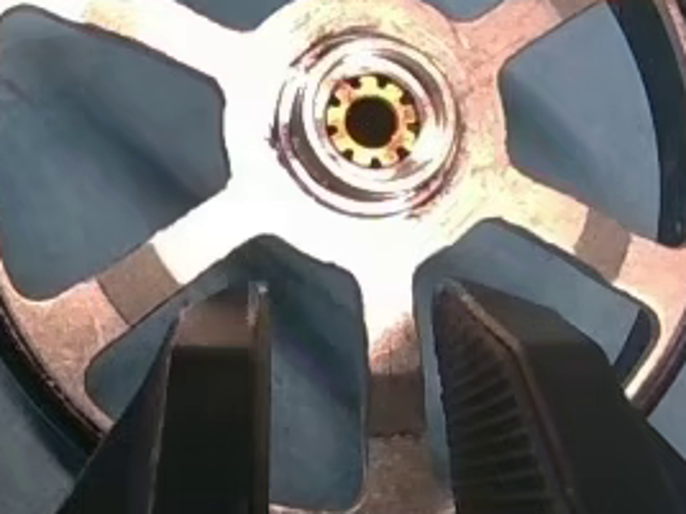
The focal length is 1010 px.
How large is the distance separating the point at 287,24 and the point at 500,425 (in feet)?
0.160

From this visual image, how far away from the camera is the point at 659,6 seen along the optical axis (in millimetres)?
112

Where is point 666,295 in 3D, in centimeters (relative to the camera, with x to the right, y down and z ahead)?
(3.4, 0.4, 11.0)

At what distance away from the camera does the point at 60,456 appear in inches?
4.29

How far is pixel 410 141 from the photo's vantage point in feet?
0.348

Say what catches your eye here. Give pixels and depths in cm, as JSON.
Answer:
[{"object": "hub", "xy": [372, 121], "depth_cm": 10.6}]

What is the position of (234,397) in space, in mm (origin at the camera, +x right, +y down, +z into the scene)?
(-9, 11, 79)

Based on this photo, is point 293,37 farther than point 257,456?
Yes

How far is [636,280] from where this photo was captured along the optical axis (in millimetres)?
110

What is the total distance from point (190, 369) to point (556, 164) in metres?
0.091

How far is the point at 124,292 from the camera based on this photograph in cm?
10.1

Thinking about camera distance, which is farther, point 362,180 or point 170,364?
point 362,180

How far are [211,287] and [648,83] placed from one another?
5.6 centimetres

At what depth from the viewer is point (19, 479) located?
106 mm

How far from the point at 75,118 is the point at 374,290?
4.7 centimetres

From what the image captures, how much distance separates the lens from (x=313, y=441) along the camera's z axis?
0.389 feet

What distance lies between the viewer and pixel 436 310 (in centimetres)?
9.9

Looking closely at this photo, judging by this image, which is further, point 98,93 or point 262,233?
point 98,93
